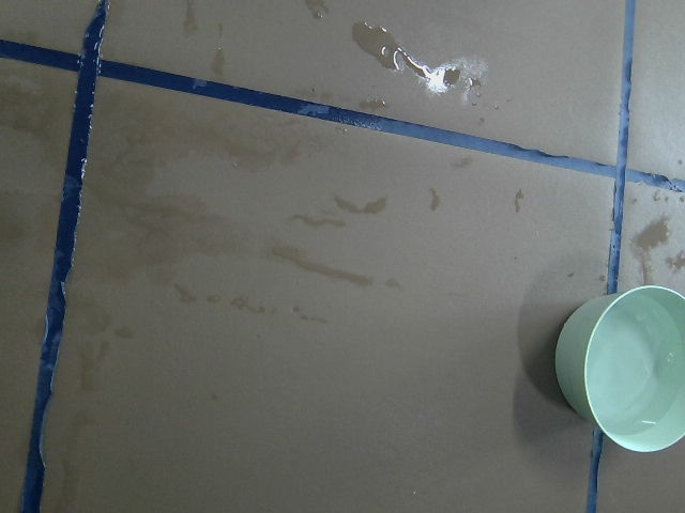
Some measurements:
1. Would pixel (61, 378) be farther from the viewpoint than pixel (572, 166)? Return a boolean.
False
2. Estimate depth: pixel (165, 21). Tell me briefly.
Estimated at 0.306m.
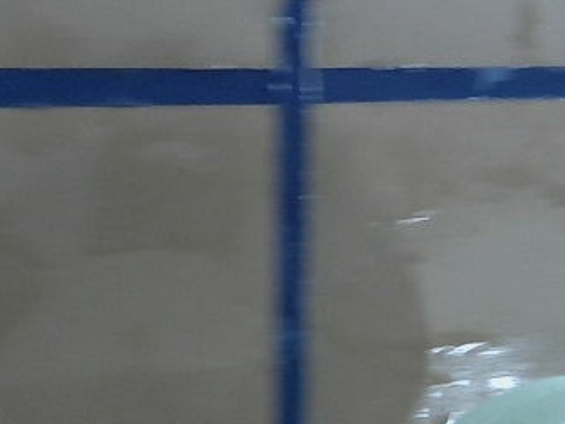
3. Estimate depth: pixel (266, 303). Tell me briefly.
Estimated at 0.231m.
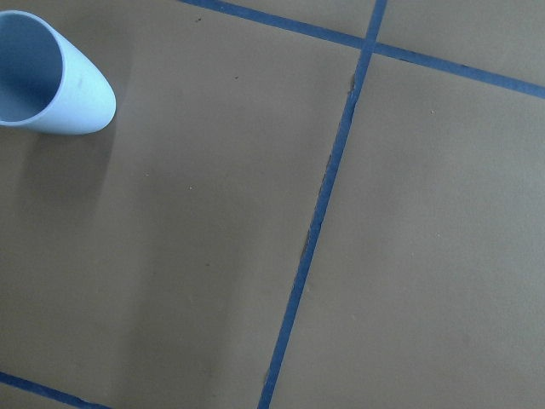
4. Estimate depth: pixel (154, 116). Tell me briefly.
Estimated at 0.370m.
